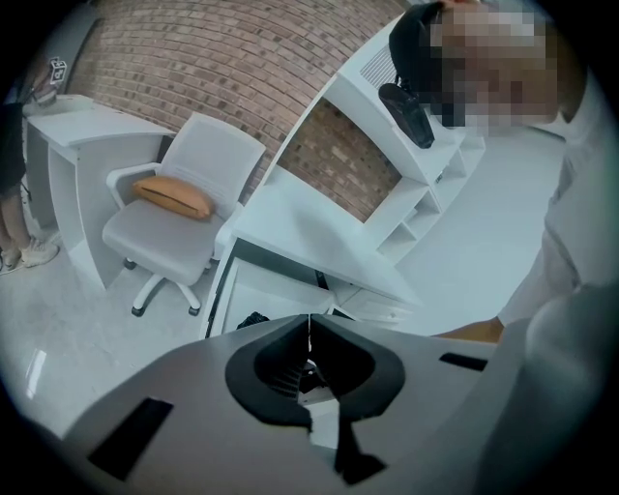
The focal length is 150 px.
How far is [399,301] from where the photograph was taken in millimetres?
531

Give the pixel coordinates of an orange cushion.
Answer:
(174, 196)

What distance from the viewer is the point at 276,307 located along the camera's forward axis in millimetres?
411

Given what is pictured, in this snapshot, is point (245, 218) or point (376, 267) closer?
point (245, 218)

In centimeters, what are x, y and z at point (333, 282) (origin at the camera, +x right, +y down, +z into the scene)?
(8.8, 13.2, 53.0)

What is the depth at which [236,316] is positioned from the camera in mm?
317

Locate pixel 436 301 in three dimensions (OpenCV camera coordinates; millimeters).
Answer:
(870, 368, 779)

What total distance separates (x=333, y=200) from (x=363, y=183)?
9.15 inches

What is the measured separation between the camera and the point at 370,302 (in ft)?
1.550

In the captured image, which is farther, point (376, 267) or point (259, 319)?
point (376, 267)

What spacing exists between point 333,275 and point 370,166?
824 mm

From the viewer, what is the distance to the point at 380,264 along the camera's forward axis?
0.697 metres

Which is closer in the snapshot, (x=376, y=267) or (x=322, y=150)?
(x=376, y=267)

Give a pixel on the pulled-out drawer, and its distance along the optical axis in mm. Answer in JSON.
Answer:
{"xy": [265, 290], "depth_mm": 422}

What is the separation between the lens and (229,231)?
47.4 centimetres

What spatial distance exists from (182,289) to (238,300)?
1.817 ft

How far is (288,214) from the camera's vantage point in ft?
1.458

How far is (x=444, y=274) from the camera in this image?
787mm

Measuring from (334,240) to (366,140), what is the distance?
687 mm

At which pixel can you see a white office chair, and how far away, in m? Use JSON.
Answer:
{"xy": [180, 227], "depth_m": 0.498}

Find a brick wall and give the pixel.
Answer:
(213,68)
